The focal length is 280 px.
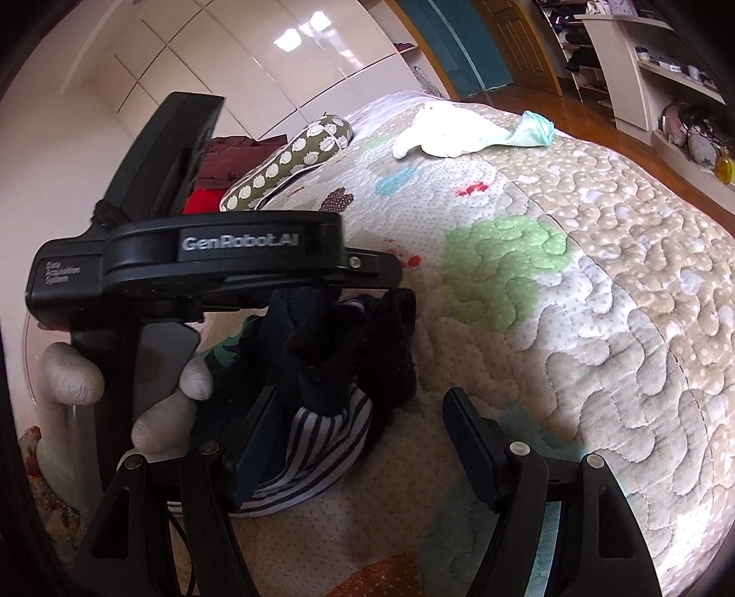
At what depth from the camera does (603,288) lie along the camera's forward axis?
96 mm

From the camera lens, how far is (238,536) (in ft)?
0.40

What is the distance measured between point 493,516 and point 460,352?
2.96 inches

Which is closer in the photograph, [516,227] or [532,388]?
[532,388]

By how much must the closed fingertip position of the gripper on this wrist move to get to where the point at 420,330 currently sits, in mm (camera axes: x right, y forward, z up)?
(30, 17, 29)

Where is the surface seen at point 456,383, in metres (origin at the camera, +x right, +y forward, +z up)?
(0.042, 0.117, -0.030)

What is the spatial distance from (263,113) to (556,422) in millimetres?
2308

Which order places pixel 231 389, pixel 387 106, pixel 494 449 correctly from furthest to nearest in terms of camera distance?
pixel 387 106, pixel 231 389, pixel 494 449

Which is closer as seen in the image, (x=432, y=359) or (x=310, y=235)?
(x=310, y=235)

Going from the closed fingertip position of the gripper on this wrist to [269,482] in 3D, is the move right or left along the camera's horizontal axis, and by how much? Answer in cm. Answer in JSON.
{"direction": "left", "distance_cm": 4.6}

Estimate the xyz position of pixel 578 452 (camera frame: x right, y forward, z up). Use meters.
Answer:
(0.078, 0.071, -0.049)

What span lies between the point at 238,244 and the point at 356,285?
0.06 meters

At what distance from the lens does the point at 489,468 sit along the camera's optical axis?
65 mm

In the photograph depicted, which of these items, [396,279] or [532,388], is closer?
[532,388]

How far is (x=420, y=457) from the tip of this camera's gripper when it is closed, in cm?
4.0

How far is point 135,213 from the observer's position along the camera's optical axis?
0.233ft

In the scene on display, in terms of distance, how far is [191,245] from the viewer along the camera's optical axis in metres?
0.07

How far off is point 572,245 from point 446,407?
0.365 ft

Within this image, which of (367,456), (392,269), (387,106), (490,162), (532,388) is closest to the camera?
(532,388)

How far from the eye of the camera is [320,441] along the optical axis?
0.362 feet

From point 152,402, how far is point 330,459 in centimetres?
8.6

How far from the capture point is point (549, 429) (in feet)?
0.27

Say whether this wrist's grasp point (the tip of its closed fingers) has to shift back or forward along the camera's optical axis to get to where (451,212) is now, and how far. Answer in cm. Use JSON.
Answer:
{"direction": "forward", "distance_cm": 6.1}

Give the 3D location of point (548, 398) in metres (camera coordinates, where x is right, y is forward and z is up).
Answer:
(0.073, 0.089, -0.032)

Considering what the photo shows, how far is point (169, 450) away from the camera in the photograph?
3.94 inches

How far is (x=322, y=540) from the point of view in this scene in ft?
0.33

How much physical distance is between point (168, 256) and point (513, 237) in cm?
17.0
